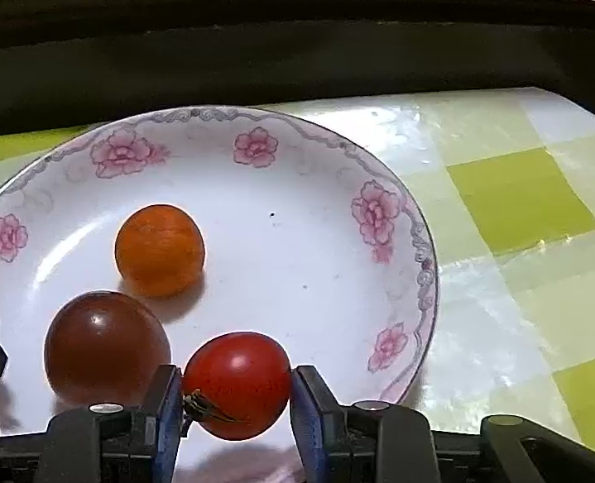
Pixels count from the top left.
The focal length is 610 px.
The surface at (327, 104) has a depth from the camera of twelve inches.
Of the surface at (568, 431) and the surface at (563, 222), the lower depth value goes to the surface at (568, 431).
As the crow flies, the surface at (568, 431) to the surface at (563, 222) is four inches.
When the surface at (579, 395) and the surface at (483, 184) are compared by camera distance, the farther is the surface at (483, 184).
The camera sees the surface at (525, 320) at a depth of nine inches.
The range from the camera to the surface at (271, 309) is nine inches.
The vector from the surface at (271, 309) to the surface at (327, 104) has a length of five inches.
